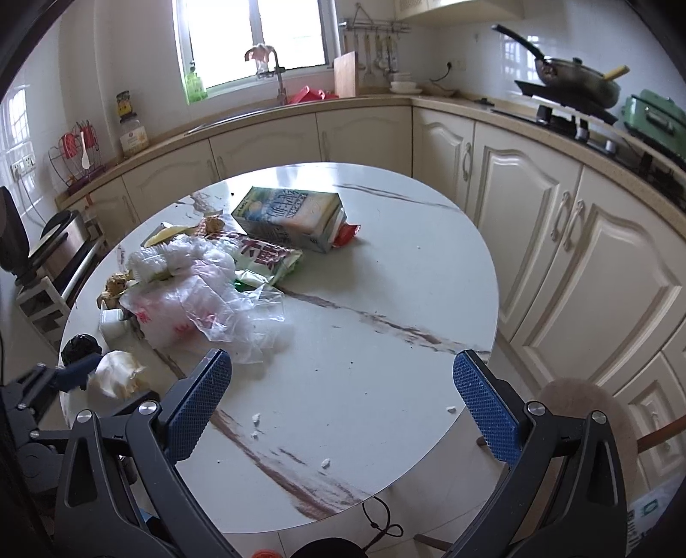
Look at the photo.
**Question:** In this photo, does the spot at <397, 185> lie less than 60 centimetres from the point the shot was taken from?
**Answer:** yes

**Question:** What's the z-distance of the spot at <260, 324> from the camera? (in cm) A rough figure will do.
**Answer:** 18 centimetres

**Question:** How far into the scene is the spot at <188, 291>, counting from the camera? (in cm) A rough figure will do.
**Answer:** 18 centimetres

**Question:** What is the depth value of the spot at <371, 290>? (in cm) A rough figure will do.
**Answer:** 21 centimetres

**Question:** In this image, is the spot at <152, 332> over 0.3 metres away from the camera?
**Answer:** no

